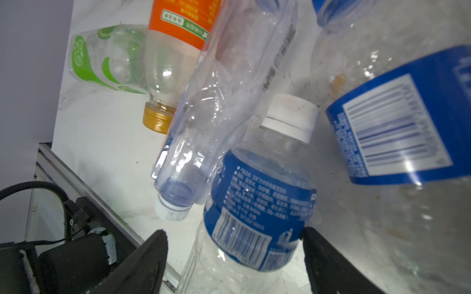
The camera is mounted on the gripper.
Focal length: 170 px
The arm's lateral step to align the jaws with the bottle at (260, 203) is 14 mm to the right.
